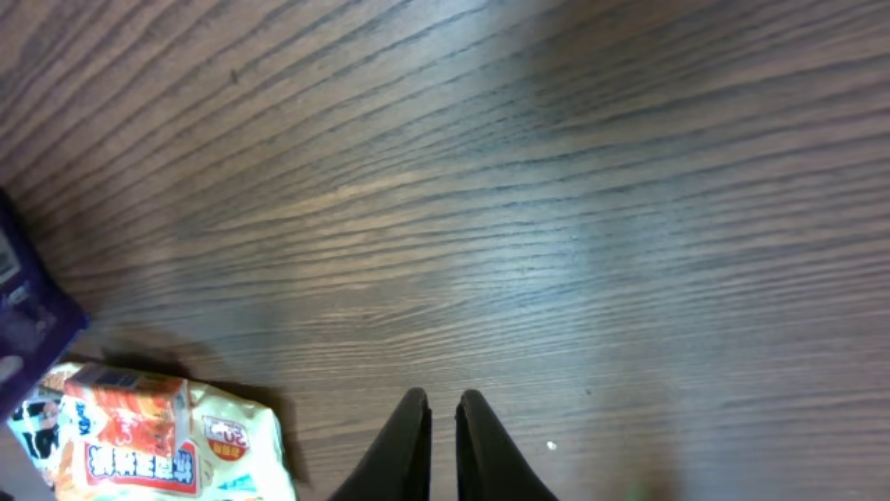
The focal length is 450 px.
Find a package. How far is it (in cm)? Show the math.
Location: (131, 402)
Edge pixels: (120, 446), (133, 371)
Span in the image = sqrt((133 - 120)^2 + (446 - 371)^2) = 76 px
Actual span: about 5.3 cm
Depth = focal length * actual span / span in the image = 450 * 5.3 / 76 = 31.4 cm
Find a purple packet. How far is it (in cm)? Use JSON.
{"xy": [42, 317], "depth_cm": 27.2}
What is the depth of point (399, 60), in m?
0.160
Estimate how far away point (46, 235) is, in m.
0.262
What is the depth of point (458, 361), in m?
0.250
